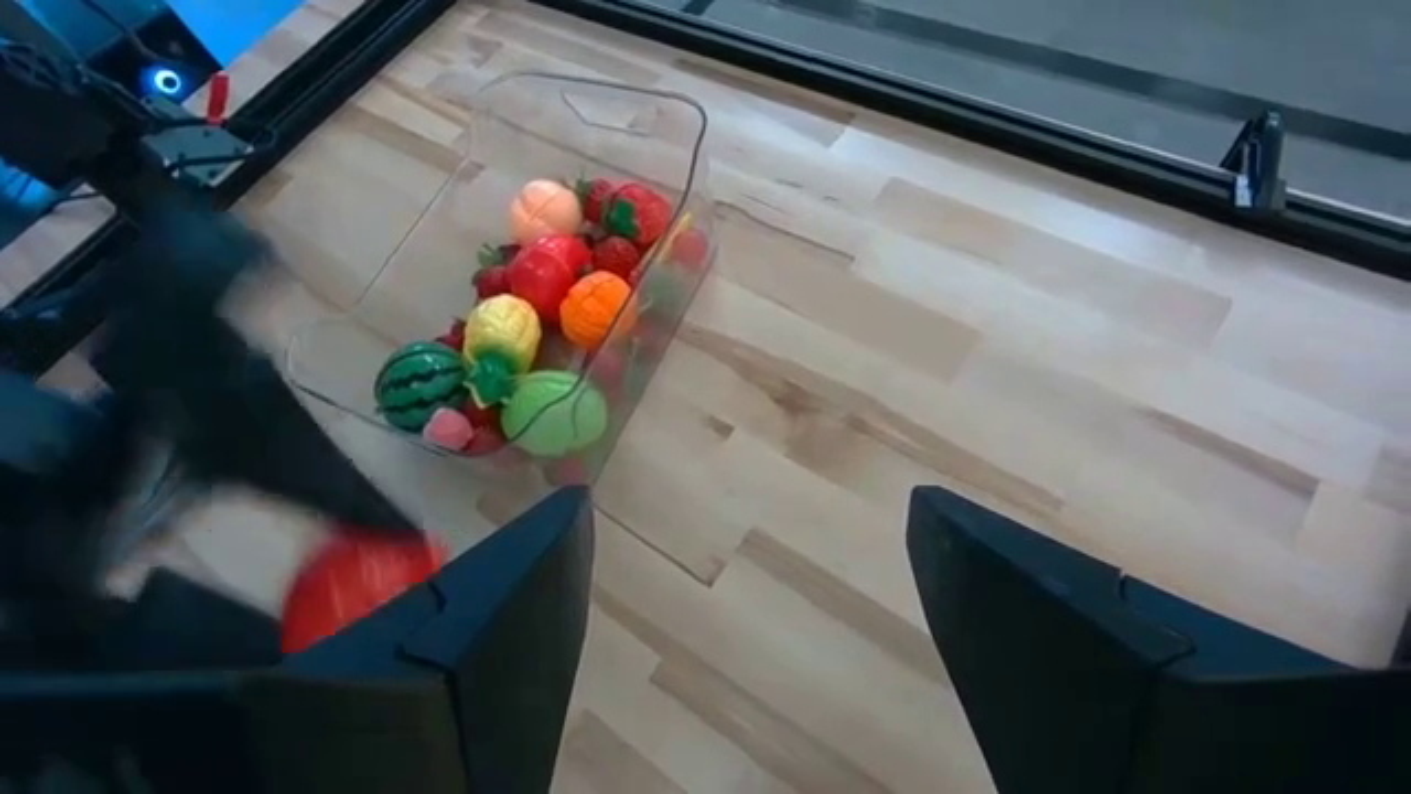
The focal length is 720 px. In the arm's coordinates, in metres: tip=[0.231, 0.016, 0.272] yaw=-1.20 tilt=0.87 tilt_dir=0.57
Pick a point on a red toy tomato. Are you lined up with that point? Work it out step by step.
Red toy tomato: at (364, 570)
Going straight down, the gripper lands at: (856, 693)
Offset right in the image ≈ -0.143 m
Offset up in the image ≈ 0.022 m
Image right, in the arm's axes = (cos(yaw), sin(yaw)) = (cos(-1.20), sin(-1.20)) = (0.362, -0.932)
Image up, in the arm's axes = (-sin(yaw), cos(yaw)) = (0.932, 0.362)
Move = offset right × image right + offset up × image up = -0.143 × (0.362, -0.932) + 0.022 × (0.932, 0.362) = (-0.031, 0.141) m
Goal = tip + move = (0.231, 0.016) + (-0.031, 0.141) = (0.200, 0.157) m
Length of the move = √((-0.031)² + 0.141²) = 0.144 m
Lined up (within 0.02 m)? 0.144 ≥ 0.02, so no
